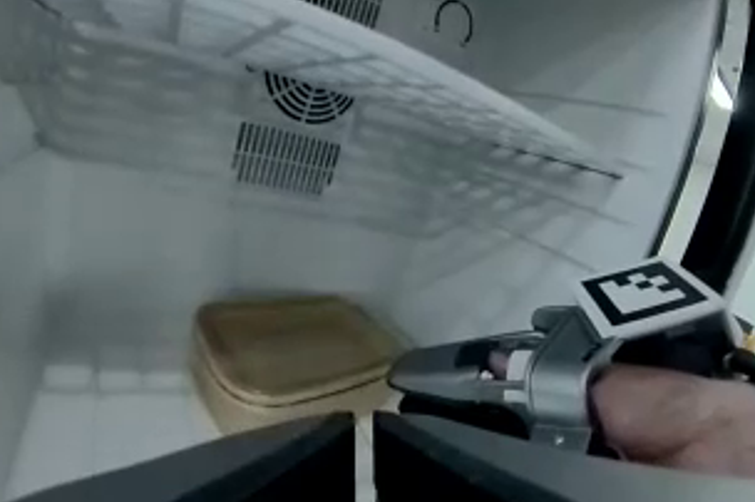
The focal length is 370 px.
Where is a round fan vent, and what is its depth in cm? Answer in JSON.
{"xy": [301, 100], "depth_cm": 27.9}
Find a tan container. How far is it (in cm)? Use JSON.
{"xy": [269, 361], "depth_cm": 24.1}
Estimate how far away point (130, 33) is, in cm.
20.8
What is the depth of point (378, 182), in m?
0.352
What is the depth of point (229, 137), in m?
0.274
